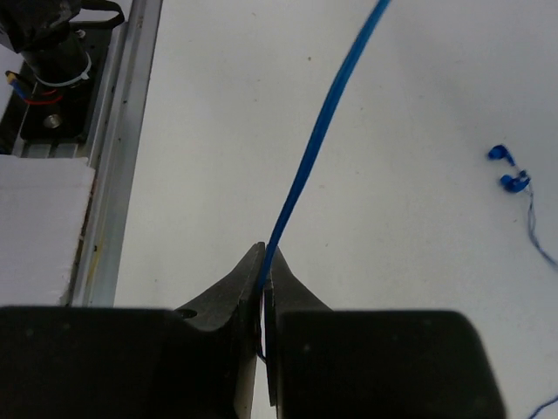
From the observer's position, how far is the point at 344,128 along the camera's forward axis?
0.406 metres

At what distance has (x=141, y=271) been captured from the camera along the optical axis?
1.054 feet

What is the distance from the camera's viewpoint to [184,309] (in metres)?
0.079

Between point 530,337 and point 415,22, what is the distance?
1.444 feet

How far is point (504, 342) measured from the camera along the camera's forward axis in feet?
0.999

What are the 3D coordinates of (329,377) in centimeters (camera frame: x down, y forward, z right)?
(1.4, 3.0, 0.4)

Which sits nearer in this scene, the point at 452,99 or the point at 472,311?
the point at 472,311

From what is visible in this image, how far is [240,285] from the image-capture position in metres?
0.095

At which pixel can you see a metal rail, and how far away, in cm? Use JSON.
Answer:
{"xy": [123, 148], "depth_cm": 38.5}

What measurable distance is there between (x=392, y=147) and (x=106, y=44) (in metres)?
0.393

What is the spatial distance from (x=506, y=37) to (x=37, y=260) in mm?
658

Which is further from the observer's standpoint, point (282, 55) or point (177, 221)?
point (282, 55)

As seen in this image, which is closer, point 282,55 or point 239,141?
point 239,141

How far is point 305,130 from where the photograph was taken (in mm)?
403

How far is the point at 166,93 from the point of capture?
42.0 cm

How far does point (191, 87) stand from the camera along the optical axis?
426 mm

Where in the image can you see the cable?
(313,147)

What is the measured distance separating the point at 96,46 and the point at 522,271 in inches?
22.31

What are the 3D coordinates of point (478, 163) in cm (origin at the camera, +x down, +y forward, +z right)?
(-5.9, 39.0, 22.9)
